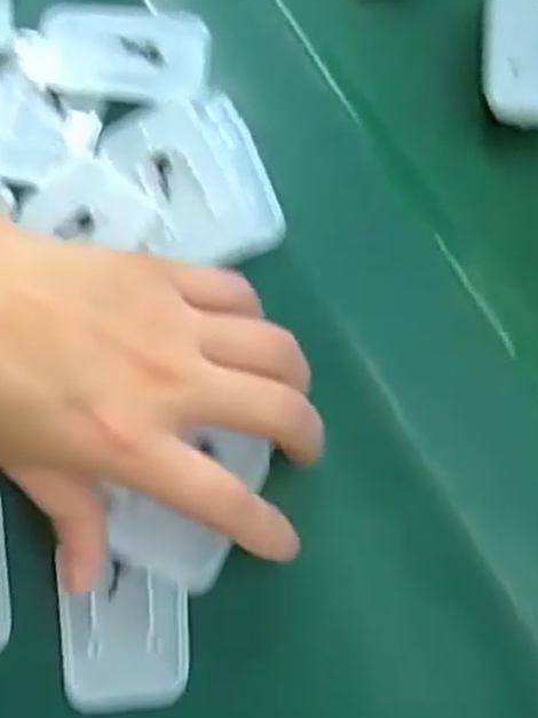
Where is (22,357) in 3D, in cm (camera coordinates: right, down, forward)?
(-6.8, 0.0, 23.0)

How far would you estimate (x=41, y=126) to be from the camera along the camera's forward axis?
0.335 metres

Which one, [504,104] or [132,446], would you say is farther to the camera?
[504,104]

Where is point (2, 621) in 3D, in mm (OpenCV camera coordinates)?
(-95, 93, 303)

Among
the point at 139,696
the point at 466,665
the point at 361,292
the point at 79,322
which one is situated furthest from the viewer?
the point at 361,292

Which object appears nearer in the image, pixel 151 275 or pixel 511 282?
pixel 151 275

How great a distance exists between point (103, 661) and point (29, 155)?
19.3 centimetres

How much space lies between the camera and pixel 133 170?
0.330 meters

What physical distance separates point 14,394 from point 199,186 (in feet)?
0.431

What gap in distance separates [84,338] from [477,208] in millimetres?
203

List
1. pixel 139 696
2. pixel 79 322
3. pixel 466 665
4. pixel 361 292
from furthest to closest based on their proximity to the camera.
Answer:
pixel 361 292, pixel 466 665, pixel 139 696, pixel 79 322

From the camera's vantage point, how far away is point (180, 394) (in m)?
0.247

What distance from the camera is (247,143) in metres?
0.334

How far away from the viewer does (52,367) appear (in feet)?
0.764

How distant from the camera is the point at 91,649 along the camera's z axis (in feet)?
0.969

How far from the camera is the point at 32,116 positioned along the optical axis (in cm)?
33.6

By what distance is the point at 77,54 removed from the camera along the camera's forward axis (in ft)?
1.120

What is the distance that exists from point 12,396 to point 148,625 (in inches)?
4.31

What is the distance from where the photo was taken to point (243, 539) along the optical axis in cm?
27.0

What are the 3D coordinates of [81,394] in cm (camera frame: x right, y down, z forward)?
(-5.2, 1.0, 23.5)

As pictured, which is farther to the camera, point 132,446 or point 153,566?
point 153,566

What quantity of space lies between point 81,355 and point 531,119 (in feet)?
0.690

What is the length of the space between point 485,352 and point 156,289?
0.511ft
